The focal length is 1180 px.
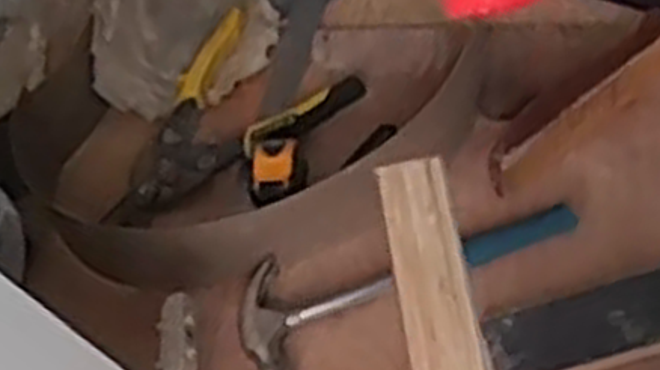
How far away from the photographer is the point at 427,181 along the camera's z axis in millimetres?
351

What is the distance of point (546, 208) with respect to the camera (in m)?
0.885

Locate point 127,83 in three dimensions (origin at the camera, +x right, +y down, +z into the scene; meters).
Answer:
(-0.160, -0.081, 0.992)

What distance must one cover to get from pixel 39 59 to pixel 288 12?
208 millimetres

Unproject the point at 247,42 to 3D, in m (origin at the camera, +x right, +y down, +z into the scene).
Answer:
(-0.067, -0.119, 1.023)

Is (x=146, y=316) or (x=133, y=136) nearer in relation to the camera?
(x=146, y=316)

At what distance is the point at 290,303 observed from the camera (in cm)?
88.3

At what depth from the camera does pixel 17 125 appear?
3.051 ft

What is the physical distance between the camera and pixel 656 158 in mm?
895

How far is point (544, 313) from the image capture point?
0.815m

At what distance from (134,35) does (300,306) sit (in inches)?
11.07

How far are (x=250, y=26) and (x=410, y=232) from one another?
0.719m

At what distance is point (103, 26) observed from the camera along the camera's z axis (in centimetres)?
98.0

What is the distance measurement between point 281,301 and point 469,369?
573 millimetres

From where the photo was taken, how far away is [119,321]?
87.7cm

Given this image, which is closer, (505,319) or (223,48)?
(505,319)

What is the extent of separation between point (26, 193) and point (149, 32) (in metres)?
0.217

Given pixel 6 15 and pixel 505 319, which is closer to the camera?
pixel 505 319

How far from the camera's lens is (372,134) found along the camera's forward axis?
3.104 ft

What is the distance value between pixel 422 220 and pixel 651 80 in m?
0.610

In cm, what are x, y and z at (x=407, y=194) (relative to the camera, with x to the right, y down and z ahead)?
(2.3, 0.3, 34.8)
